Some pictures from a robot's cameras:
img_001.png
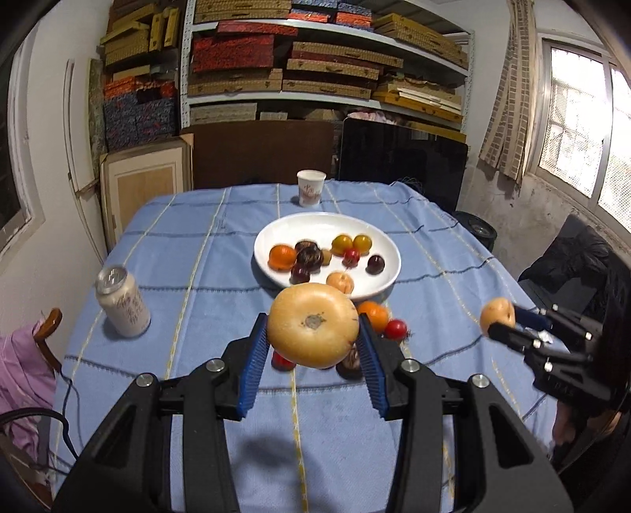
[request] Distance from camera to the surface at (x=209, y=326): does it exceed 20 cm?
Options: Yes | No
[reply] Yes
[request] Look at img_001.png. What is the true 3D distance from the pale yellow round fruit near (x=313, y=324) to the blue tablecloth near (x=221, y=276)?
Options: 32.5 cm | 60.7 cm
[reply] 32.5 cm
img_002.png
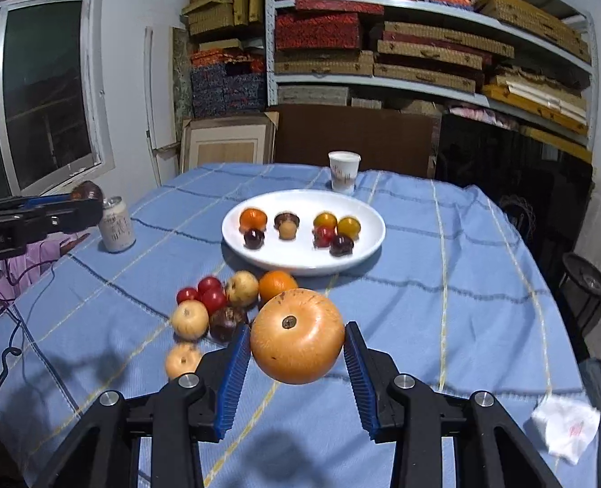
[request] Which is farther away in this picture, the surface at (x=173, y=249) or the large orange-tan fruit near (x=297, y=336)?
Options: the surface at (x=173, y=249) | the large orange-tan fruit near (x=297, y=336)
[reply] the surface at (x=173, y=249)
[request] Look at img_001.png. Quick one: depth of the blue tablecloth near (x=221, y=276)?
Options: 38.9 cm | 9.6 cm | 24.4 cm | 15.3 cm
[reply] 38.9 cm
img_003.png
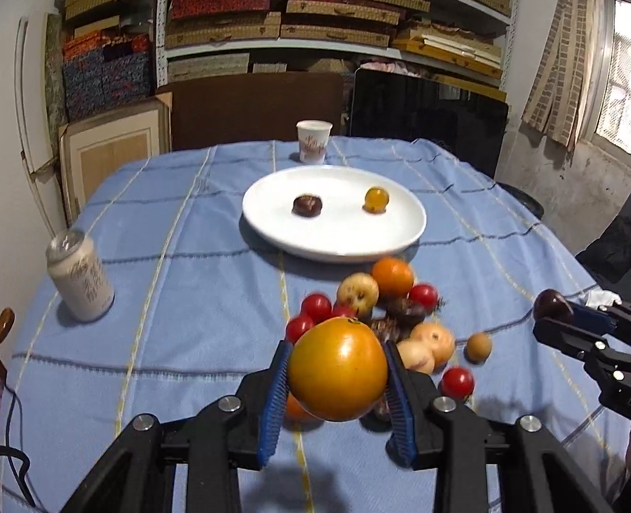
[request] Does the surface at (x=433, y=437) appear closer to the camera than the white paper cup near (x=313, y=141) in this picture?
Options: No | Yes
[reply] Yes
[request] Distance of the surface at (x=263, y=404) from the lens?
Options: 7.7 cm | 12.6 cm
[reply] 7.7 cm
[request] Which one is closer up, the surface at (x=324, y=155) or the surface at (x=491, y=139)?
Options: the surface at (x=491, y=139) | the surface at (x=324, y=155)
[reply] the surface at (x=324, y=155)
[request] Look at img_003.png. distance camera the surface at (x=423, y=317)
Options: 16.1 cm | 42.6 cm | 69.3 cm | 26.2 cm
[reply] 26.2 cm
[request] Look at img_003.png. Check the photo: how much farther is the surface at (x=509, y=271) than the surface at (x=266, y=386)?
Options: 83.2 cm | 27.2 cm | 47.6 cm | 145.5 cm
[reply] 27.2 cm
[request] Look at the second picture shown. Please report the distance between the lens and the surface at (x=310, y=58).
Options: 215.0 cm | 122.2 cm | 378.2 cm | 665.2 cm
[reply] 122.2 cm
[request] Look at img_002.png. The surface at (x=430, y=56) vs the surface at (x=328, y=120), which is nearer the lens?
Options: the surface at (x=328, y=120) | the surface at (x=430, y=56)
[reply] the surface at (x=430, y=56)
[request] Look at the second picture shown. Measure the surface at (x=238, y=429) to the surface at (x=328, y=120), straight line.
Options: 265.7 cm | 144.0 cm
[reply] 144.0 cm
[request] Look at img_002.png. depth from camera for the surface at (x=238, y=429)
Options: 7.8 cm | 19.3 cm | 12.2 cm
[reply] 19.3 cm
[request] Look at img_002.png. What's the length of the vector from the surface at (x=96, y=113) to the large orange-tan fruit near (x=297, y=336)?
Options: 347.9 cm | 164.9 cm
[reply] 164.9 cm
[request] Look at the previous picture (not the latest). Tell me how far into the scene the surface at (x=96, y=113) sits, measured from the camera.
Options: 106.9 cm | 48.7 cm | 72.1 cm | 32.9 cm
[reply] 106.9 cm
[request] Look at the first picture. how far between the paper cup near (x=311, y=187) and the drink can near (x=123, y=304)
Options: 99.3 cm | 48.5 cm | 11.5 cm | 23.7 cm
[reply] 48.5 cm
